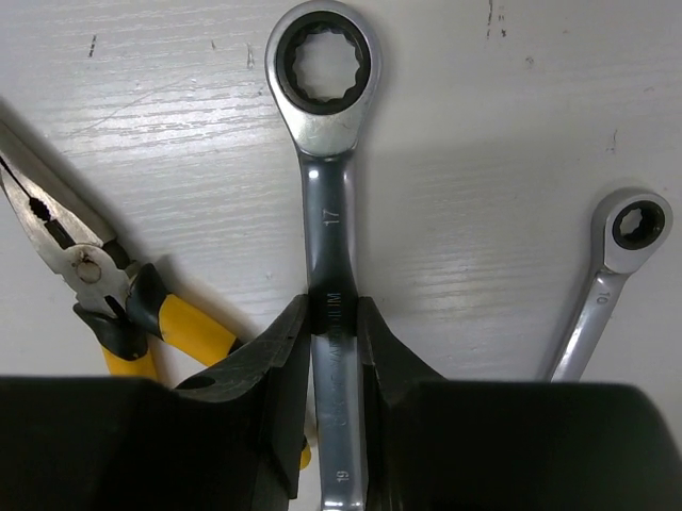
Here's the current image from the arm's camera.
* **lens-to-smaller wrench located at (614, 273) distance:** 0.14 metres
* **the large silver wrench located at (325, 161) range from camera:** 0.13 metres
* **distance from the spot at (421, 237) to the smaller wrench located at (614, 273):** 0.06 metres
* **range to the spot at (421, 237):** 0.14 metres
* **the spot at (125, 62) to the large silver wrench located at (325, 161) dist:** 0.07 metres
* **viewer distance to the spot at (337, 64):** 0.12 metres
